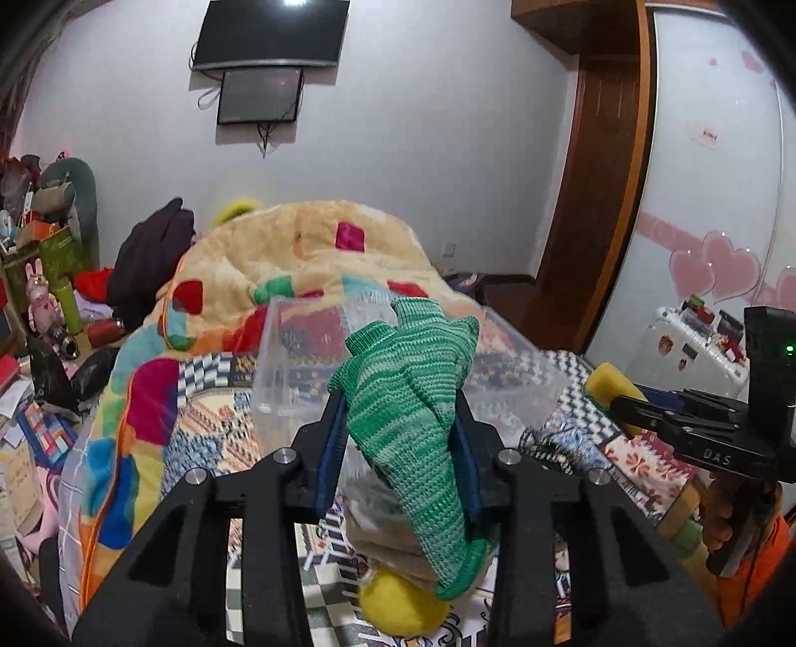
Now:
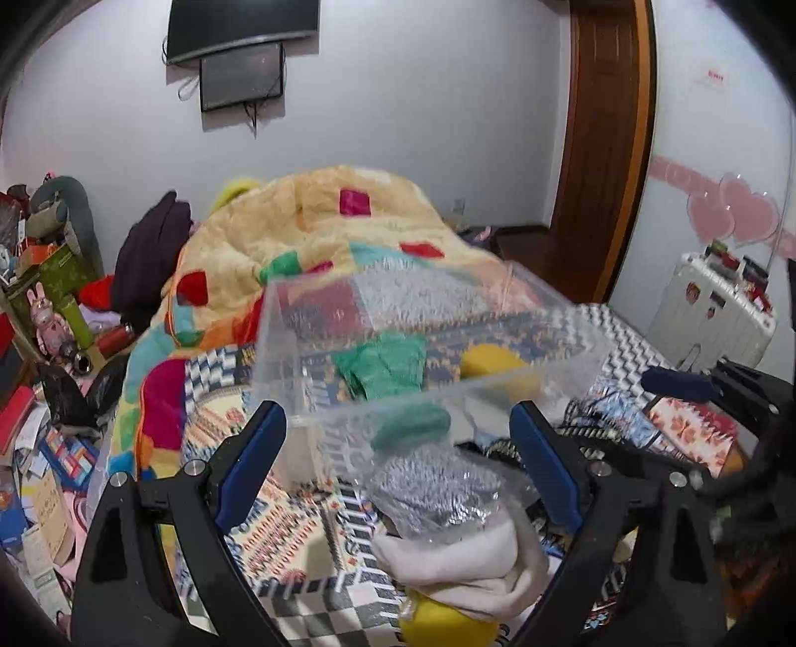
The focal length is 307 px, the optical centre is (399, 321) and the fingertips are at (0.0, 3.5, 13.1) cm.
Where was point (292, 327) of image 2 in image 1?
[283, 344]
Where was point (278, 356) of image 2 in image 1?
[272, 366]
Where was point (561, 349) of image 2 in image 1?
[524, 387]
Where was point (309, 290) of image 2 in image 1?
[299, 314]
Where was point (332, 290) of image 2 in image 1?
[321, 316]
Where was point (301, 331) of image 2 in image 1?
[291, 349]
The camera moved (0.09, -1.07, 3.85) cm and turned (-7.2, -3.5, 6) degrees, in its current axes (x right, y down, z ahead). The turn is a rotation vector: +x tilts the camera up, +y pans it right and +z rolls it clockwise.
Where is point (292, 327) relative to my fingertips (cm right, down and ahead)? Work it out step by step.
Match in image 1: (283, 344)
Lens distortion: too large to triangulate
Depth ≈ 28.4 cm
Right of the camera ≈ -10.3 cm
Down from the camera ≈ 0.6 cm
Offset = (right, down, depth) - fingertips = (-10.3, 0.6, 28.4) - (0.0, 3.5, 13.1) = (-10.3, -2.9, 15.3) cm
Between the fingers? no
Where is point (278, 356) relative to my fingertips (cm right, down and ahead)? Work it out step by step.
Match in image 1: (272, 366)
Lens distortion: too large to triangulate
Depth ≈ 21.0 cm
Right of the camera ≈ -8.8 cm
Down from the camera ≈ 2.5 cm
Offset = (right, down, depth) - fingertips = (-8.8, 2.5, 21.0) - (0.0, 3.5, 13.1) = (-8.8, -1.0, 7.9) cm
Between the fingers? no
